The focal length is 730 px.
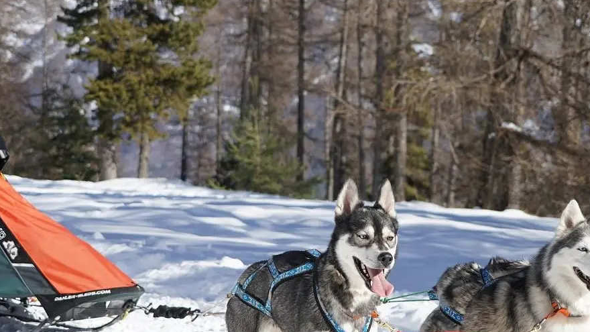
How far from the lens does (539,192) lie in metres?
15.1

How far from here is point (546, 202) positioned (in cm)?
1490

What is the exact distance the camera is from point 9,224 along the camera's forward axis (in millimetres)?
6358

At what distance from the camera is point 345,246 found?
3734mm

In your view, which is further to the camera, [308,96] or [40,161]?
[308,96]

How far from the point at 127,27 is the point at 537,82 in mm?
16007

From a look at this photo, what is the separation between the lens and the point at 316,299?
3775 mm

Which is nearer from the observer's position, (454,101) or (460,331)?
(460,331)

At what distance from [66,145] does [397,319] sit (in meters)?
24.9

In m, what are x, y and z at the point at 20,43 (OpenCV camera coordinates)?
(-18.60, -8.35, 51.70)

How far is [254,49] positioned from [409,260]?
23837 millimetres

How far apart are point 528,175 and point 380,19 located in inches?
249

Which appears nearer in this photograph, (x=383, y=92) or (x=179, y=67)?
(x=383, y=92)

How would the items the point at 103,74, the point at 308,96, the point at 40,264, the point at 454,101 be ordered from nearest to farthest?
the point at 40,264, the point at 454,101, the point at 103,74, the point at 308,96

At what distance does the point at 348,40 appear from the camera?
108ft

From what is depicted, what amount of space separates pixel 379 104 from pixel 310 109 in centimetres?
3970

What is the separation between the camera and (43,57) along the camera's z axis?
1815 inches

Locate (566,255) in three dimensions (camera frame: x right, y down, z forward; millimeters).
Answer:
(1404, 461, 3671)

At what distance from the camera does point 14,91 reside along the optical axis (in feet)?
124

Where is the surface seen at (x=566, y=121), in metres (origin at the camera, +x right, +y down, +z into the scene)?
(5.37, -0.88, 14.08)

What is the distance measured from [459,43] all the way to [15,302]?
12.2m

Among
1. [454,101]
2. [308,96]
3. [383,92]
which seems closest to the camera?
[454,101]

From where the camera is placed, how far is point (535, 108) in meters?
16.0
